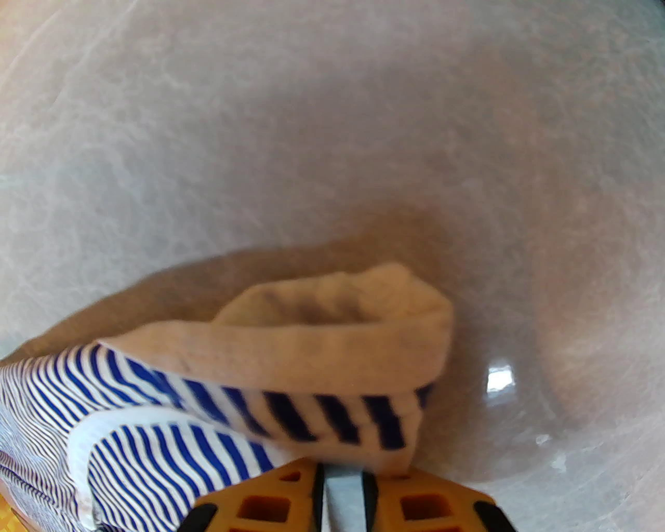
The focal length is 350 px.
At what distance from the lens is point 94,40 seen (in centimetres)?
6.9

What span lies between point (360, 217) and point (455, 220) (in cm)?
2.0

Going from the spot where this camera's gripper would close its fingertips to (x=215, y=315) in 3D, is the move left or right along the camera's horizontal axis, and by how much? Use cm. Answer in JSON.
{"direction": "left", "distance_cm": 3.1}

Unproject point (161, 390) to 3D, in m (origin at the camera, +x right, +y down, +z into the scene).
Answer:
(-0.047, 0.029, 0.083)

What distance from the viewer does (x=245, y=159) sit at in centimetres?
7.2

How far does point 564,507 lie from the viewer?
0.080 m

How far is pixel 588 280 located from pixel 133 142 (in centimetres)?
12.0

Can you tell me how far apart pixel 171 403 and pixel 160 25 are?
0.108 metres

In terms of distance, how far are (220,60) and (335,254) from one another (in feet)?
0.182

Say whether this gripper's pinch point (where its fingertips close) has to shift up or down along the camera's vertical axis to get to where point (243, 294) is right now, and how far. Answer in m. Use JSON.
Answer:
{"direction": "up", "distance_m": 0.046}

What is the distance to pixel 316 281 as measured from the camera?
7.4 centimetres

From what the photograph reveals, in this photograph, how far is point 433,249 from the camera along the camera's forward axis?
7.1 cm

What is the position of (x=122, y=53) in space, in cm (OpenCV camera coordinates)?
(-6.3, -6.8, 6.9)

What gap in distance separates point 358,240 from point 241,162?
3.1 cm

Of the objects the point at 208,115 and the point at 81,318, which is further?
the point at 81,318

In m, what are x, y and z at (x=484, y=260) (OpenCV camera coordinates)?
(0.032, -0.005, 0.069)

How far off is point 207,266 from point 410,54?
6.7 cm

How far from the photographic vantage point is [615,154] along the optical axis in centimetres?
5.6

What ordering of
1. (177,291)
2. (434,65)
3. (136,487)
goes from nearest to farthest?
(434,65) → (177,291) → (136,487)

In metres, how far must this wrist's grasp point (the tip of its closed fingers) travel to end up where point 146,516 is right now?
0.107

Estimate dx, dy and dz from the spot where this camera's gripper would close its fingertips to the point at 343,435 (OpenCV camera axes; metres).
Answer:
(0.000, -0.013, -0.014)

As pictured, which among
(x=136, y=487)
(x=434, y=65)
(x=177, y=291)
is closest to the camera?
(x=434, y=65)

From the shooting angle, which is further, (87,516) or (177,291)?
(87,516)

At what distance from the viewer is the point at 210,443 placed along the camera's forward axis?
0.293ft

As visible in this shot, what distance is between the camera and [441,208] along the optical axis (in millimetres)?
68

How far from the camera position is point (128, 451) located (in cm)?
9.8
